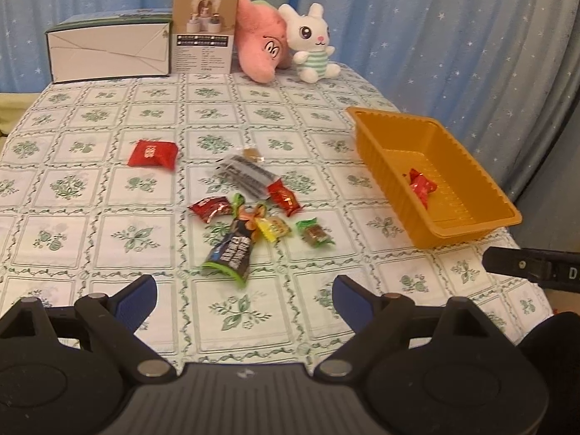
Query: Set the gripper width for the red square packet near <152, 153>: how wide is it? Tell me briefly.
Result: My estimate is 1.4 in.
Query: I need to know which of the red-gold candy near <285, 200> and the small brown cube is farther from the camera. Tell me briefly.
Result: The more distant is the small brown cube.
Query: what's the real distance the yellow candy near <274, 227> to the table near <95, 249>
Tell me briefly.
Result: Just about 7.5 in.
